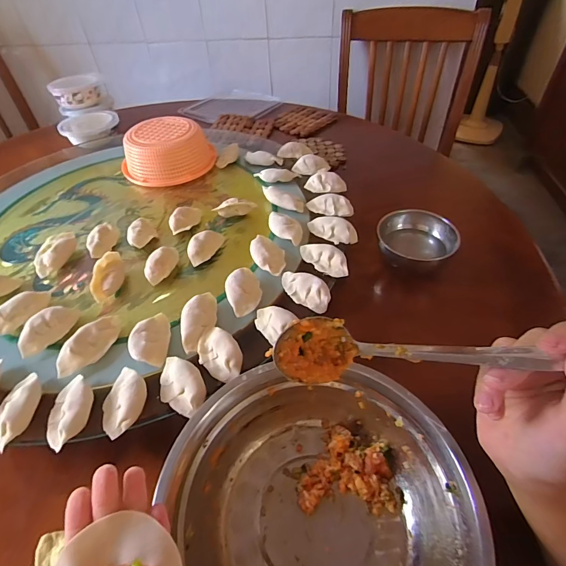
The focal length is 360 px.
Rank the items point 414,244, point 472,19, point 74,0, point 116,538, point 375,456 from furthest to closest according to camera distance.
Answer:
point 74,0 > point 472,19 > point 414,244 > point 375,456 > point 116,538

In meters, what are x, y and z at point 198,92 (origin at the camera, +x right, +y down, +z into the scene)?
(-0.295, -0.668, 1.271)

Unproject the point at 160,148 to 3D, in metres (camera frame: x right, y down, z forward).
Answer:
(-0.210, -0.229, 0.619)

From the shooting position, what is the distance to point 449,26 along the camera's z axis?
1016 mm

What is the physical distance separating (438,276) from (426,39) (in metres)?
0.90

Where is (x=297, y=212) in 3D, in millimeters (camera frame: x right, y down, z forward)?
(23, -110, 562)

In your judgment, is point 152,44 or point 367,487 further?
point 152,44

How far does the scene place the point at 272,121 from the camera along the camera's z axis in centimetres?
89.6

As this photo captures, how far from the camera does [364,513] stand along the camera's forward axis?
1.081 feet

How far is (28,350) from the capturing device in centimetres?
40.2

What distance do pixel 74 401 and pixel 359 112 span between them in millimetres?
1192

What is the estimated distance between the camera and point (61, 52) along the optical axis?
48.31 inches

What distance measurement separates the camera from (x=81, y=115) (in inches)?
34.73

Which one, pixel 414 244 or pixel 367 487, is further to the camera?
pixel 414 244

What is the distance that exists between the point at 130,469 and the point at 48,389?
0.638ft

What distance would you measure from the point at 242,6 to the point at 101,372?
3.802 feet

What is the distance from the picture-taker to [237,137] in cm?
82.8

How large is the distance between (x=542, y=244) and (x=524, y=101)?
3.030ft

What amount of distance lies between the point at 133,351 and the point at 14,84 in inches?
52.69

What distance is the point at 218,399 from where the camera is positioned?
34.0 centimetres

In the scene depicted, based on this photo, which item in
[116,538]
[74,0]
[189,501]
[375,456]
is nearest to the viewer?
[116,538]

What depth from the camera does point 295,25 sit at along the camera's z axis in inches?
43.52

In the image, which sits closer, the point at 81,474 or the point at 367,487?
the point at 367,487
